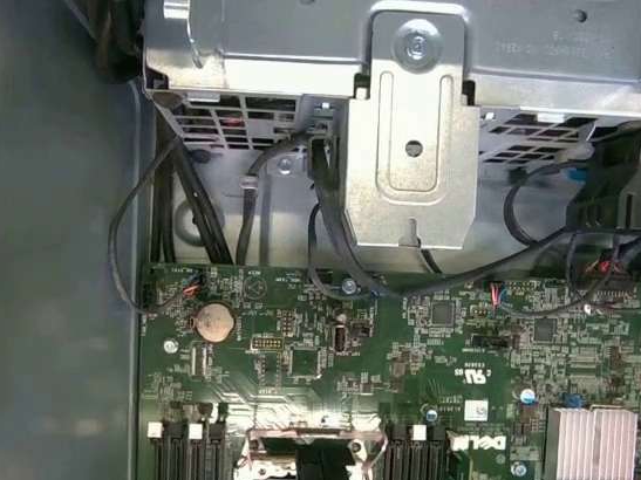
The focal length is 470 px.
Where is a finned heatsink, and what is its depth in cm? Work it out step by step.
Location: (591, 447)
Edges: (546, 449), (635, 449)
Apparent size = 635 - 546 = 89 px
True size ≈ 4.8 cm
Depth = focal length * true size / apparent size = 470 * 4.8 / 89 = 25.3 cm
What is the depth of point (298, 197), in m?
0.263
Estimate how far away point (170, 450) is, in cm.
24.9
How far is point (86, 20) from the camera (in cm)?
16.4
